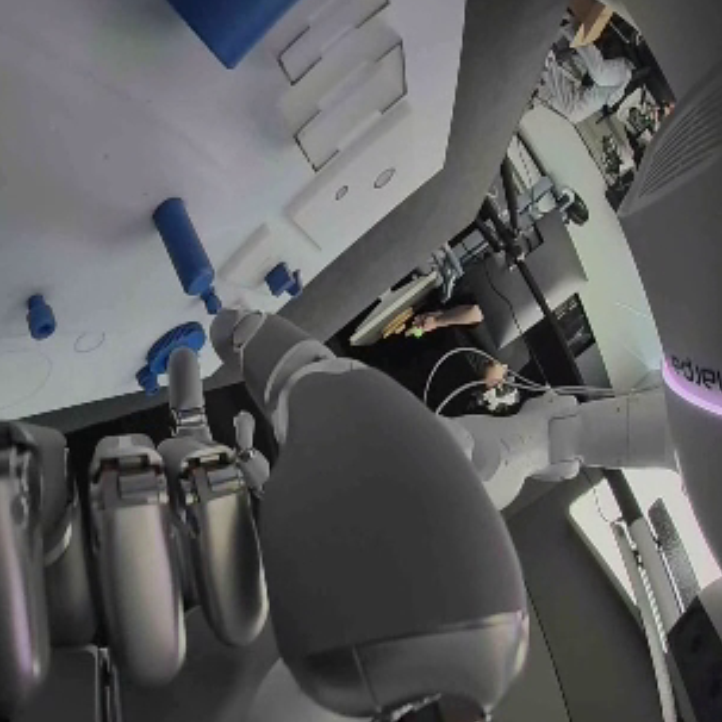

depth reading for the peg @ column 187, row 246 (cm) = 12.6
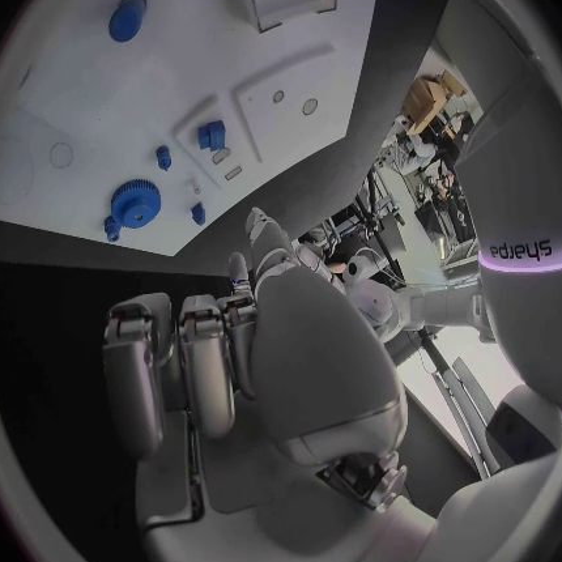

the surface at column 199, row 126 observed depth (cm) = 13.5
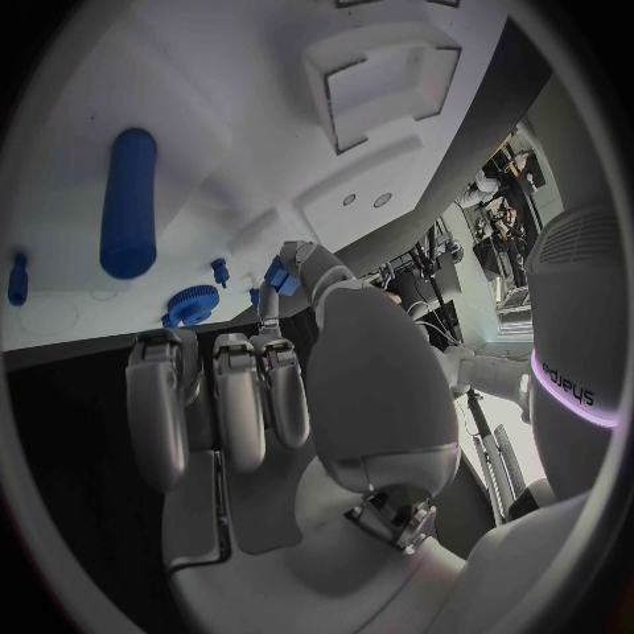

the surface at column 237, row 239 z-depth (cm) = 13.4
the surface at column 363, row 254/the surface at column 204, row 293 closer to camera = surface at column 204, row 293
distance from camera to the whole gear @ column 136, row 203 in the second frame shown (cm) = 14.8
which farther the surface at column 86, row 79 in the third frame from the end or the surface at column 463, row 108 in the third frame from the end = surface at column 463, row 108 in the third frame from the end
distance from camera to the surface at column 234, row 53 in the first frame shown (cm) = 7.7
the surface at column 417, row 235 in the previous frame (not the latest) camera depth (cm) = 291.1
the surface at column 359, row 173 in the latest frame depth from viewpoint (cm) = 11.9
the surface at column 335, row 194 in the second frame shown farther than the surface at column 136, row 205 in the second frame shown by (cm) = 38.6
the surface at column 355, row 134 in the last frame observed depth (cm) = 6.9
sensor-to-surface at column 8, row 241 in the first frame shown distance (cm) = 6.7
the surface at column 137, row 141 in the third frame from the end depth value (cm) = 9.2
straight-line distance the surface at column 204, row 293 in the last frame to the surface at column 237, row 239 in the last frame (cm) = 7.0
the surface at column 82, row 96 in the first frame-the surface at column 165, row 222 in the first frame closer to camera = surface at column 82, row 96 in the first frame
